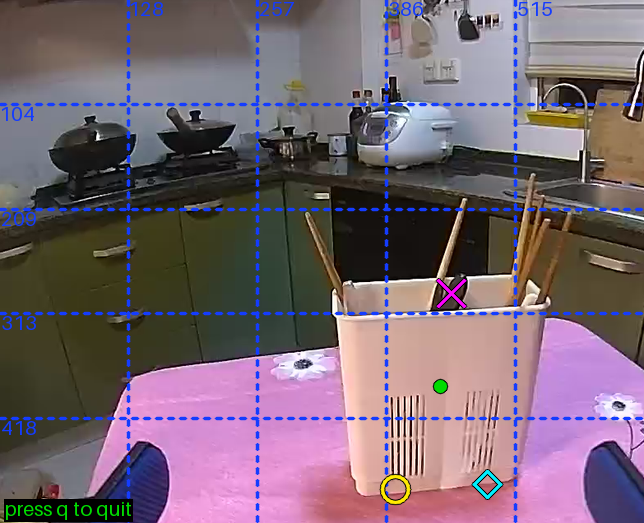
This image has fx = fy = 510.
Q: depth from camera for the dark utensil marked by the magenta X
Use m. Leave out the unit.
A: 0.34
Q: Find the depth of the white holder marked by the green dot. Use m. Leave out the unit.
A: 0.33
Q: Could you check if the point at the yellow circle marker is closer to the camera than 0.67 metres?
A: yes
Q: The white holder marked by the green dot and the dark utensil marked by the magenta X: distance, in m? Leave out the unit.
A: 0.06
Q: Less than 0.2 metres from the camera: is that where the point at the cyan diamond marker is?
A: no
